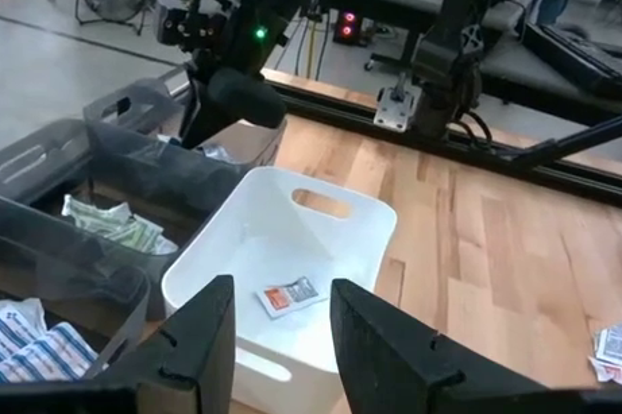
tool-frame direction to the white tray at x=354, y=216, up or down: Down
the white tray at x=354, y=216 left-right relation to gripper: Right
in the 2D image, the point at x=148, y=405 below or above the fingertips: Below
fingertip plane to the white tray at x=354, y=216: 29 cm
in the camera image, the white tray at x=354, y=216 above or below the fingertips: Above
